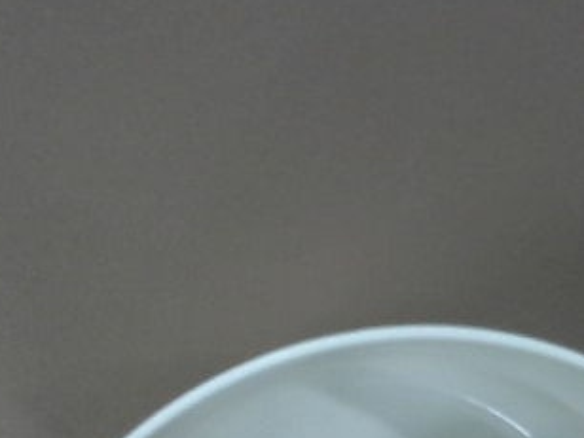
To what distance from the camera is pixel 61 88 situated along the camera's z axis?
0.154 meters

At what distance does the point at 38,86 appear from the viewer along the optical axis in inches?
6.07

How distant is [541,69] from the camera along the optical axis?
0.511 feet

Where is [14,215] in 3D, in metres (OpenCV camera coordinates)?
(-0.048, -0.001, 0.155)

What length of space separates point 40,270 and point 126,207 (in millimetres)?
18

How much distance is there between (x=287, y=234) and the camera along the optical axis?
0.156 m

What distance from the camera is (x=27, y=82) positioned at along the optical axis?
0.154m

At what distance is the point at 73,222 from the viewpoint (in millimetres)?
155

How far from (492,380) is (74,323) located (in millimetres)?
72

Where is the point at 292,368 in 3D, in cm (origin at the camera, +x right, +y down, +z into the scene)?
(0.0, 2.6, 15.0)

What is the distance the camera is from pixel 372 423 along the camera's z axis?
0.498 ft

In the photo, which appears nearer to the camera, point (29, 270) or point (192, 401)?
point (192, 401)

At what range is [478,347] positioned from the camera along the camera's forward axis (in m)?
0.116

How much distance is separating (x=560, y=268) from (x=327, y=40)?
58 mm

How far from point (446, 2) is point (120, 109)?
59 millimetres

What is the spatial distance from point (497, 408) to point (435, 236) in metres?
0.032

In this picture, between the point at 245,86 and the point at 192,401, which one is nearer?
the point at 192,401

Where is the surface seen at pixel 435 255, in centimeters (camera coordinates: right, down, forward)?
(2.6, 0.6, 15.6)

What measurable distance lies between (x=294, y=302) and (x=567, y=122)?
5.8 centimetres

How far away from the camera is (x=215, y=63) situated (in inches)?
6.09
